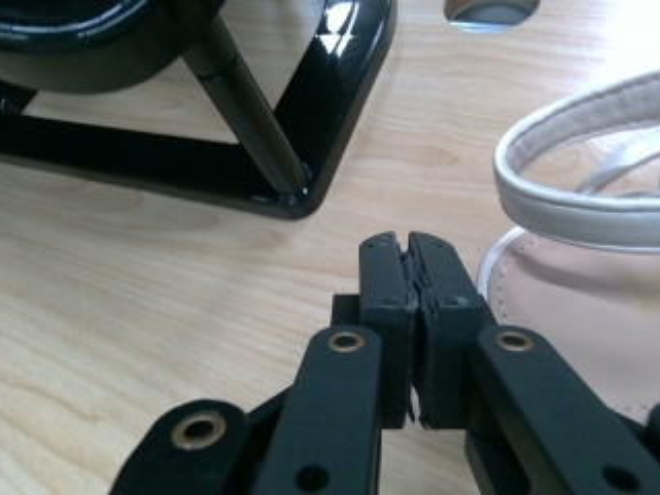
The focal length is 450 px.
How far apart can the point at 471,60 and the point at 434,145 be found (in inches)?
2.16

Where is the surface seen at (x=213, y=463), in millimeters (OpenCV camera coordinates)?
(-13, 25, 52)

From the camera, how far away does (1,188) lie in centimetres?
27.5

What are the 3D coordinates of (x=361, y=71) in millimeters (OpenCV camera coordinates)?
(16, -86, 218)

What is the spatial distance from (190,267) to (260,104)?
0.09 m

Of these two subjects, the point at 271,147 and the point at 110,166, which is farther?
the point at 110,166

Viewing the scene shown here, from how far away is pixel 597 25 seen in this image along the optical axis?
20.4 centimetres

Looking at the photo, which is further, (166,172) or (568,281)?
(166,172)

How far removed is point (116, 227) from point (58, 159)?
0.06m

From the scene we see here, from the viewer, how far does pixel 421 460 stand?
0.14 metres

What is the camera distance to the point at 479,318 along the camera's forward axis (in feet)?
0.26

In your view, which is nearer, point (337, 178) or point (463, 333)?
point (463, 333)

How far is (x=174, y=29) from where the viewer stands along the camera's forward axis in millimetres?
122

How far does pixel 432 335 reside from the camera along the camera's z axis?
7.9 cm

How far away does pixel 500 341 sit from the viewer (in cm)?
7.1

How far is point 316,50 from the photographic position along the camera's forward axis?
23.4 cm

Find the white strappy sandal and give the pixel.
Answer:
[654,256]

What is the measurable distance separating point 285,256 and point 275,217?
0.02m
